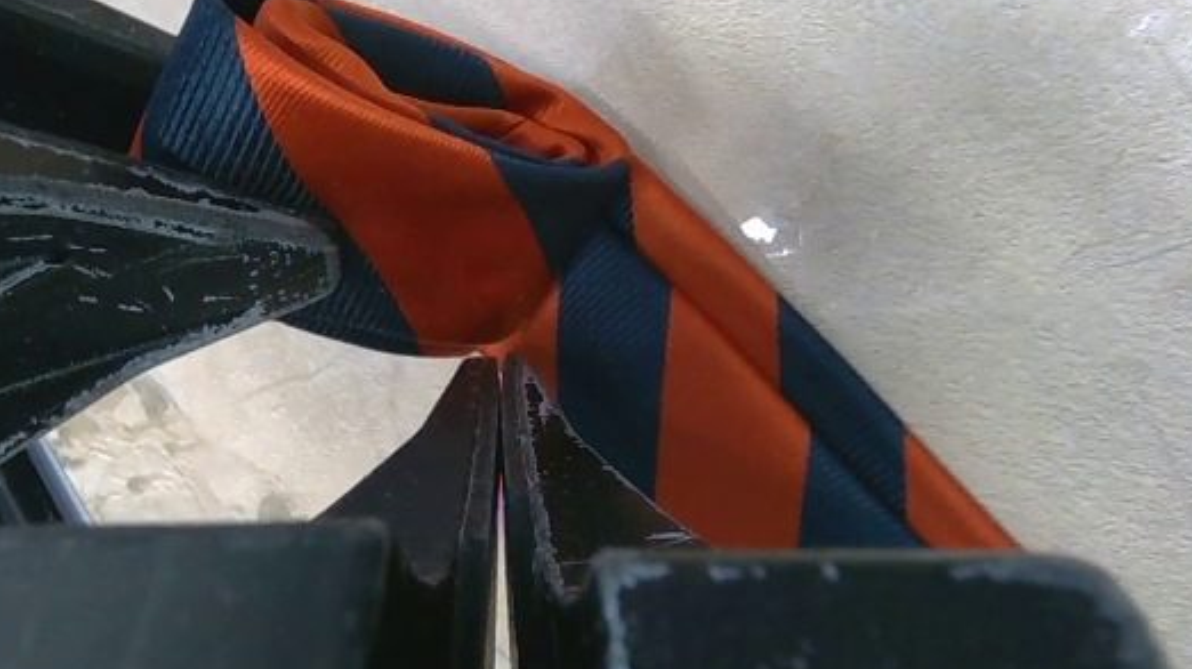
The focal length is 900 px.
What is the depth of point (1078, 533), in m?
0.124
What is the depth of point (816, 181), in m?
0.140
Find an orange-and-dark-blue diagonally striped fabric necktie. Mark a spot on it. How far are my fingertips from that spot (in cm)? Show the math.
Where the fingertips would meet: at (500, 378), depth ≈ 14.9 cm
Orange-and-dark-blue diagonally striped fabric necktie: at (508, 231), depth ≈ 13.0 cm
Forward = object depth − fingertip depth = 13.0 − 14.9 = -1.9 cm
Right of the fingertips ≈ 0.1 cm
Down from the fingertips ≈ -2.3 cm
Distance = √(forward² + right² + down²) = √((-1.9)² + 0.1² + (-2.3)²) = 3.0 cm
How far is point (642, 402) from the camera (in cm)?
14.5
